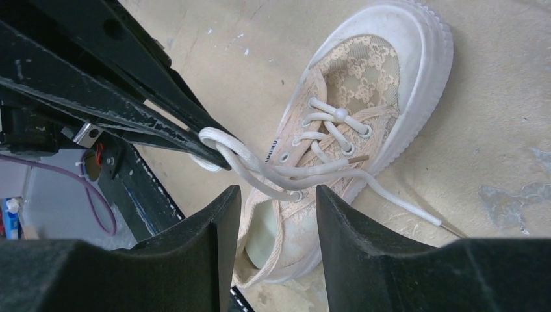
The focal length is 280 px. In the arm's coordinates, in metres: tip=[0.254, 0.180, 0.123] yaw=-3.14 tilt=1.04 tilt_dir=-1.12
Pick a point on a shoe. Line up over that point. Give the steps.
Shoe: pixel (368, 93)
Going straight down, the gripper lands at: (287, 187)
Offset right in the image ≈ 0.022 m
Offset up in the image ≈ 0.062 m
Image right, in the arm's axes = (cos(yaw), sin(yaw)) = (cos(-3.14), sin(-3.14)) = (-1.000, -0.002)
Image up, in the arm's axes = (-sin(yaw), cos(yaw)) = (0.002, -1.000)
Move = offset right × image right + offset up × image up = 0.022 × (-1.000, -0.002) + 0.062 × (0.002, -1.000) = (-0.022, -0.062) m
New position = tip + move = (0.254, 0.180) + (-0.022, -0.062) = (0.232, 0.118) m
Length of the move = √((-0.022)² + (-0.062)²) = 0.066 m
Already lined up (within 0.02 m)? 0.066 ≥ 0.02, so no
